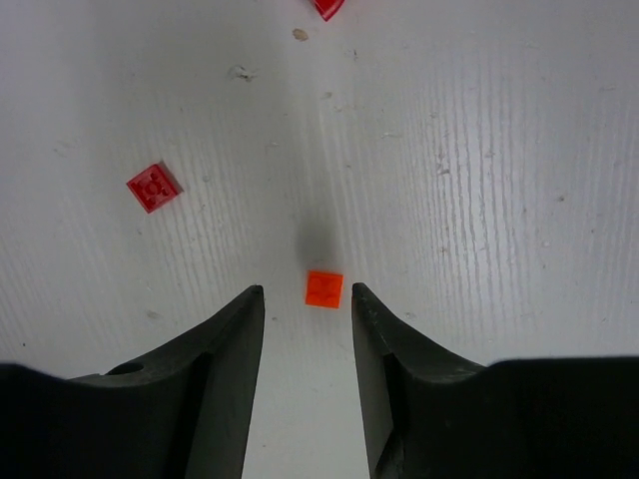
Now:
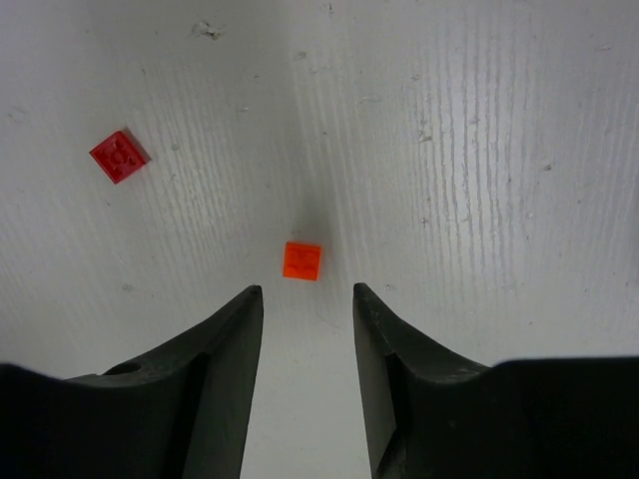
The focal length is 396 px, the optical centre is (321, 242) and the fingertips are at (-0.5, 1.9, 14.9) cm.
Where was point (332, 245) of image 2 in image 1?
[353, 274]
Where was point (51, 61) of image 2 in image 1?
[98, 101]
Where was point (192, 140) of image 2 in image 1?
[222, 172]
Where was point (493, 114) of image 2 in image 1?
[507, 148]
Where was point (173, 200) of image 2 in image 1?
[201, 229]
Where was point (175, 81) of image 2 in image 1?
[209, 118]
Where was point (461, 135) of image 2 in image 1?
[477, 168]
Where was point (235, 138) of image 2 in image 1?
[263, 171]
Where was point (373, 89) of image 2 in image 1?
[394, 125]
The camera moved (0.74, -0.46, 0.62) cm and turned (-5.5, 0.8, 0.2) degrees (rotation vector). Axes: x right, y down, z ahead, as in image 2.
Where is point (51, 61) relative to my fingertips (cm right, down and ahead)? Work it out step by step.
In image 1: (98, 101)
Lens distortion: small
Without the rotation = (98, 101) rotated by (5.5, -0.8, -0.2) degrees = (81, 56)
Disparity in x = 81 - 51 = 30 px
Pixels from centre = 81 - 321 = -240 px
Depth = (focal length * move right - pixels from centre * move ahead) / disparity = (396 * 0.74 - (-240) * 0.62) / 30 = (293.04 - (-148.8)) / 30 = 441.84 / 30 = 14.7 cm
Right of the camera ≈ -10.2 cm
Down from the camera ≈ -6.8 cm
Offset = (right, down, depth) - fingertips = (-10.2, -6.8, 14.7) - (-0.5, 1.9, 14.9) = (-9.7, -8.7, -0.2) cm
Would the fingertips close on that exact spot? no
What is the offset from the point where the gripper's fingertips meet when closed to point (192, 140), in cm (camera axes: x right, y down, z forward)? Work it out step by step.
In image 1: (222, 172)
Lens distortion: small
Without the rotation = (222, 172) rotated by (5.5, -0.8, -0.2) degrees = (214, 132)
Disparity in x = 214 - 192 = 22 px
Pixels from centre = 214 - 321 = -107 px
Depth = (focal length * move right - pixels from centre * move ahead) / disparity = (396 * 0.74 - (-107) * 0.62) / 22 = (293.04 - (-66.34)) / 22 = 359.38 / 22 = 16.3 cm
Right of the camera = (x - centre x) * depth / focal length = (192 - 321) * 16.3 / 396 = -5.3 cm
Down from the camera = (y - centre y) * depth / focal length = (140 - 242) * 16.3 / 396 = -4.2 cm
Offset = (right, down, depth) - fingertips = (-5.3, -4.2, 16.3) - (-0.5, 1.9, 14.9) = (-4.8, -6.1, 1.4) cm
Would the fingertips close on that exact spot? no
